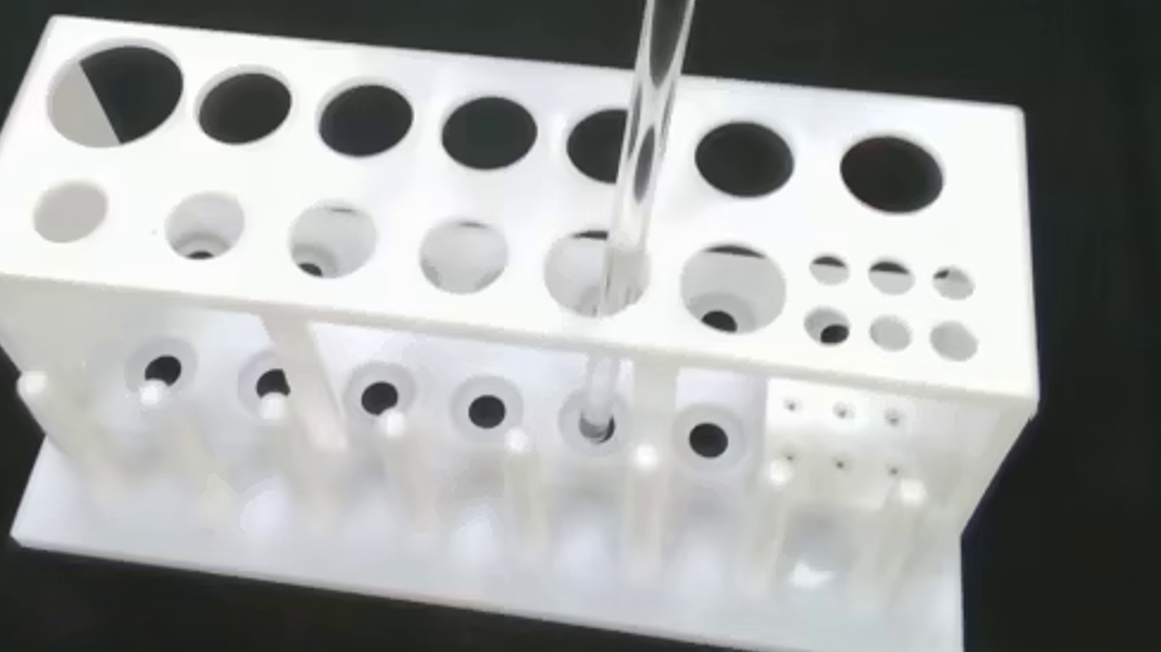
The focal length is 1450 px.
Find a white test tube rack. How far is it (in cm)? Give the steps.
Location: (300, 358)
Edge pixels: (465, 604), (517, 62)
Span in pixels = sqrt((517 - 465)**2 + (604 - 62)**2) = 544 px
Actual span ~ 13.1 cm
Depth = focal length * actual span / span in pixels = 1450 * 13.1 / 544 = 34.9 cm
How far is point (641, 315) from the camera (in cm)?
29.6
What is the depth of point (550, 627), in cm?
34.8
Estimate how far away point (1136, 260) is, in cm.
39.8
